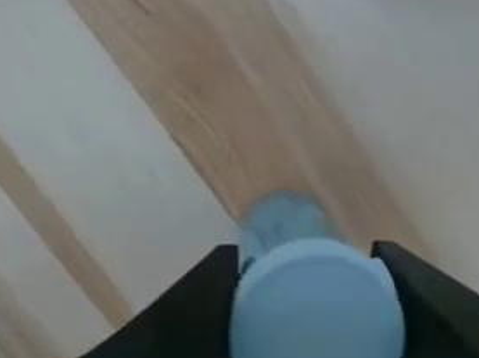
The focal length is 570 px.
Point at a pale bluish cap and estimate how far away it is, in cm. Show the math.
Position in the image: (315, 329)
Edge pixels: (230, 328), (403, 328)
Span in pixels = 403 − 230 = 173 px
Actual span ≈ 2.5 cm
Depth = focal length × actual span / span in pixels = 570 × 2.5 / 173 = 8.2 cm
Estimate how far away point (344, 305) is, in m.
0.082
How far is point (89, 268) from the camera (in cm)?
15.0
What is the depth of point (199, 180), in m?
0.145
